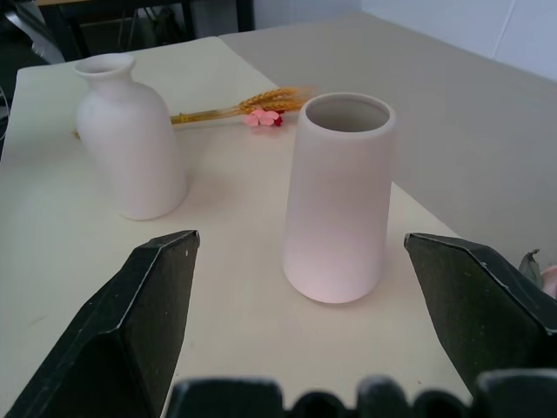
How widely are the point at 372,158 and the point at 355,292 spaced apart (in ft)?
0.348

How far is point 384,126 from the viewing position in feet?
0.584

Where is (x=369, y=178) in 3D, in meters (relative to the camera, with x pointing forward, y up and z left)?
(0.190, 0.017, -0.053)

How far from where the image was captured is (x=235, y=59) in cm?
66.7

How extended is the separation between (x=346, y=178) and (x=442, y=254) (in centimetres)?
10.8

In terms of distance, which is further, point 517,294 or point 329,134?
point 329,134

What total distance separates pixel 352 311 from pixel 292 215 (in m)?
0.088

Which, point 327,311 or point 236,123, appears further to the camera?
point 236,123

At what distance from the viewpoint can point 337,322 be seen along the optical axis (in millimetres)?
248

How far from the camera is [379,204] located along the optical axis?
0.208 metres

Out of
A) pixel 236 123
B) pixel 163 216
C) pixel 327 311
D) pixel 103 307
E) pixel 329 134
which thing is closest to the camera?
pixel 103 307

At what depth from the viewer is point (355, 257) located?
0.734 feet

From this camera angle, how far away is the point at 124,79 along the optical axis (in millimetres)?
261

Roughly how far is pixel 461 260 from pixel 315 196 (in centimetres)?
13.0

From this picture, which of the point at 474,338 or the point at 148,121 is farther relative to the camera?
the point at 148,121

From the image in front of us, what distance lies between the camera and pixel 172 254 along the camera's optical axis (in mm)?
80

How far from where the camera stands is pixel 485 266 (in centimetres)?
7.0

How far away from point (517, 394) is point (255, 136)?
418mm

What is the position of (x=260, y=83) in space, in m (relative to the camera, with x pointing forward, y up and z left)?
(0.571, 0.209, 0.022)

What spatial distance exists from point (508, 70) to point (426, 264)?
0.701 m

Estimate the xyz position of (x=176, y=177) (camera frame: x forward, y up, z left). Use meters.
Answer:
(0.323, 0.030, 0.092)

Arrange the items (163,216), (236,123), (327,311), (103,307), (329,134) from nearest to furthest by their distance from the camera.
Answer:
1. (103,307)
2. (329,134)
3. (327,311)
4. (163,216)
5. (236,123)

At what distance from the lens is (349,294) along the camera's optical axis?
0.245 m
